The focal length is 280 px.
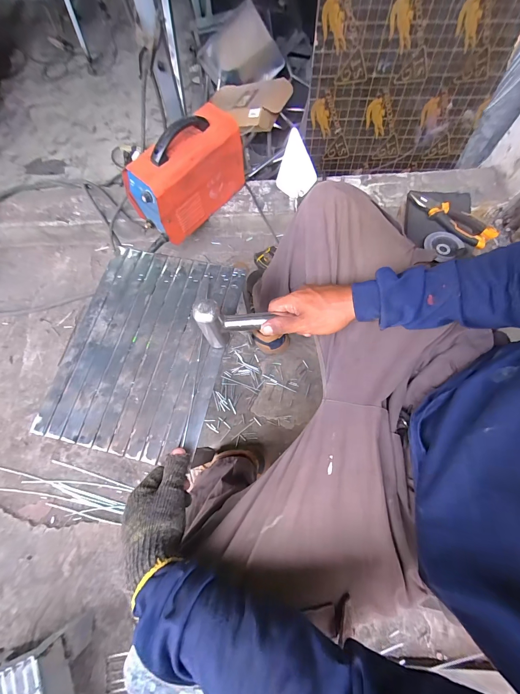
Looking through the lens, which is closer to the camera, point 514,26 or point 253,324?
point 253,324

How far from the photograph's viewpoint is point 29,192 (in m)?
0.957

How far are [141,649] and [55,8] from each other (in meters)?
2.845

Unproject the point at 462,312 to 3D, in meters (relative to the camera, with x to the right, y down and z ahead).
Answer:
(0.243, -0.041, 0.339)

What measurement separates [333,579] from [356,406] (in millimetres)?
193

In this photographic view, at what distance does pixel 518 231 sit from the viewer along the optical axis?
0.923m

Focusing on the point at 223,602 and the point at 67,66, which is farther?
the point at 67,66

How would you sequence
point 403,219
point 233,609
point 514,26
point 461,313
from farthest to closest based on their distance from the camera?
point 514,26, point 403,219, point 461,313, point 233,609

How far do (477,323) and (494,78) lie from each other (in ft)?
3.162

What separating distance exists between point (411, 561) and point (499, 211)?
1107 millimetres

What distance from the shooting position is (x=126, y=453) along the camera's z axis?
41.4 cm

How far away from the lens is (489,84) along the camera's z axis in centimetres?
82.2

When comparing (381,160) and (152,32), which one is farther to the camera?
(381,160)

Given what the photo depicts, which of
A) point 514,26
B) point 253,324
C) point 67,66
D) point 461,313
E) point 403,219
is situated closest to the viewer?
point 461,313

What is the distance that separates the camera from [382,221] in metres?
0.433

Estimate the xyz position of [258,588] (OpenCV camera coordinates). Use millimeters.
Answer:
(-1, 247, 291)

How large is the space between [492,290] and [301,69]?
1626 millimetres

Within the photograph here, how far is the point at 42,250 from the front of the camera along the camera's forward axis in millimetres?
1002

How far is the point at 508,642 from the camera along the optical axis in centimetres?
17.9

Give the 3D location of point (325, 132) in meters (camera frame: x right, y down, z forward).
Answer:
(0.214, -0.700, 0.925)

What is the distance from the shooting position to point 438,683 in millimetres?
200

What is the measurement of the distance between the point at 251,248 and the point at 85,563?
102.5 centimetres

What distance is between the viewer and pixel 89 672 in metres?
0.651
